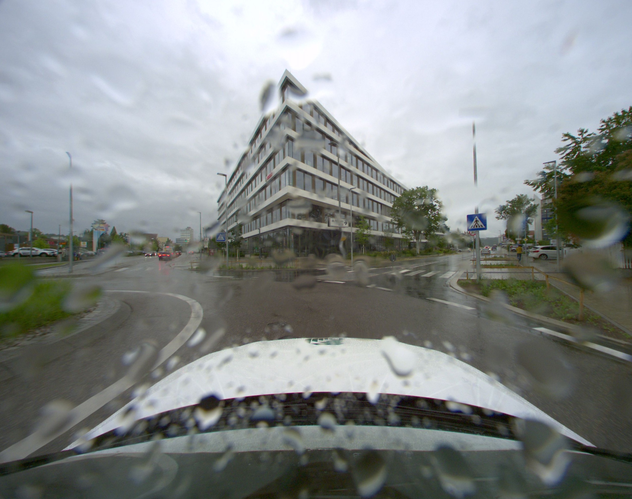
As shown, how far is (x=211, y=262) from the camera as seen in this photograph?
2182cm

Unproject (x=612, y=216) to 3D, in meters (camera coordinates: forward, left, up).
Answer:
(9.81, -12.11, 1.31)

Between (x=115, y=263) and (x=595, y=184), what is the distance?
1507 inches

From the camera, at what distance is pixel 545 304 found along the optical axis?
631 cm

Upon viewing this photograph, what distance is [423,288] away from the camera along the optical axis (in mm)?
9330

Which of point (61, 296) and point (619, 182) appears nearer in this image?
point (61, 296)

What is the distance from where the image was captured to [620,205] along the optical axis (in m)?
9.51

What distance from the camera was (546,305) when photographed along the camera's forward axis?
6239mm

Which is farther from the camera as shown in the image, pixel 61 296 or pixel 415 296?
pixel 415 296

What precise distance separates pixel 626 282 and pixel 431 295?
777 centimetres

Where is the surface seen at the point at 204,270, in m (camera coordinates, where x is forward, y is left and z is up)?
(19.65, 9.65, -1.86)

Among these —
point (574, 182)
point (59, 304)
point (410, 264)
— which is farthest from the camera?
point (410, 264)

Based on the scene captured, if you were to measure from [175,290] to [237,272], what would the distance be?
1169 centimetres

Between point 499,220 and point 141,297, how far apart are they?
45.9ft

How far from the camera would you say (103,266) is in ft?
74.2

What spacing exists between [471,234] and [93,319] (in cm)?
2313

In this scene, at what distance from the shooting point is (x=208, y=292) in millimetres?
19659

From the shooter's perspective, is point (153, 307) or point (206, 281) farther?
point (206, 281)

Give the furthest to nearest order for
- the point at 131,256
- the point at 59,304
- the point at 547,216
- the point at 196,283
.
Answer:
the point at 131,256 → the point at 196,283 → the point at 547,216 → the point at 59,304

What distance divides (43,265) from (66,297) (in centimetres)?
3543

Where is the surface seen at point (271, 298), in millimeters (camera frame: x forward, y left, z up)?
(7518, 1565, -1582)

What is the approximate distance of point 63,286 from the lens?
4.81 m

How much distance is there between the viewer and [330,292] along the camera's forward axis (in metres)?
8.56
